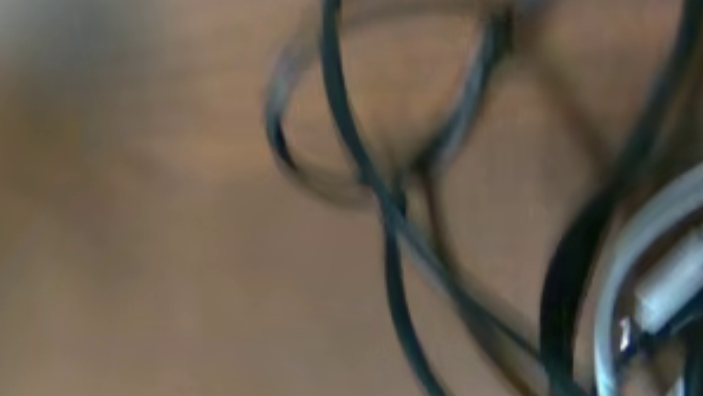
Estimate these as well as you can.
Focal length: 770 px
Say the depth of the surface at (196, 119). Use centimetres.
About 28.7 centimetres.

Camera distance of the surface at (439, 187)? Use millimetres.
Close to 216 millimetres.

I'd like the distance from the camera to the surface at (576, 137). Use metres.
The surface at (576, 137) sits about 0.198 metres away.

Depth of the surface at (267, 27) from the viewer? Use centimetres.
Depth: 27.6 centimetres.

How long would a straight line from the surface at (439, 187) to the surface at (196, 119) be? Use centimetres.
Somewhere around 11.1 centimetres.

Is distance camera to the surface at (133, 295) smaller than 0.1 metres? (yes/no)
No

